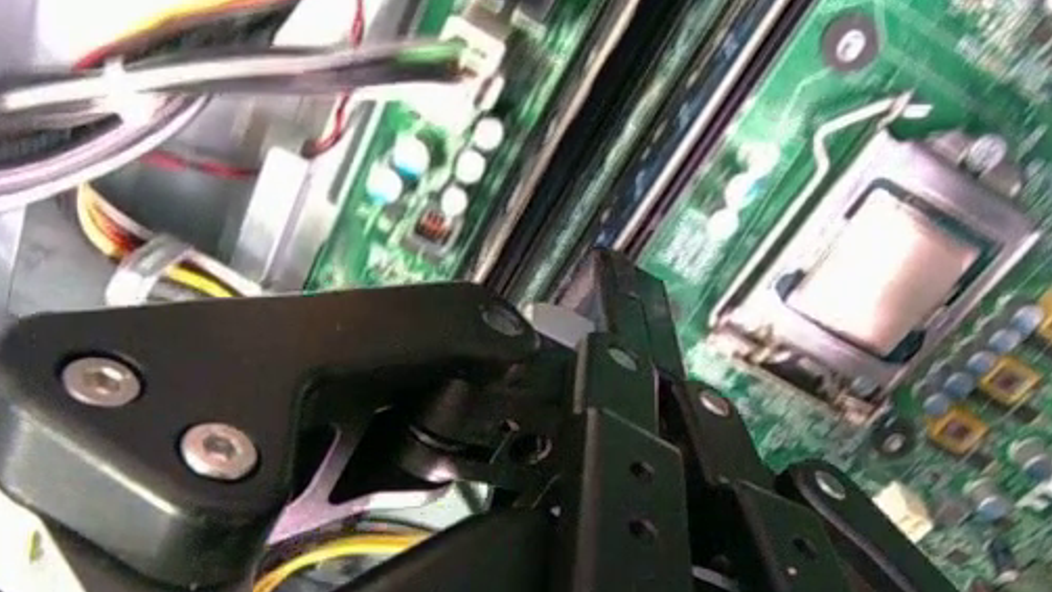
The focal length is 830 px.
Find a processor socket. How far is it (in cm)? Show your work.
Position in the image: (904, 243)
Opposite edges: (795, 354), (964, 171)
Apparent span = √((964 - 795)² + (354 - 171)²) = 249 px
Actual span ≈ 5.6 cm
Distance from the camera = focal length × actual span / apparent span = 830 × 5.6 / 249 = 18.7 cm
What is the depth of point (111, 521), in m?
0.07
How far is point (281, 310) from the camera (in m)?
0.10
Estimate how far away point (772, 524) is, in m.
0.10
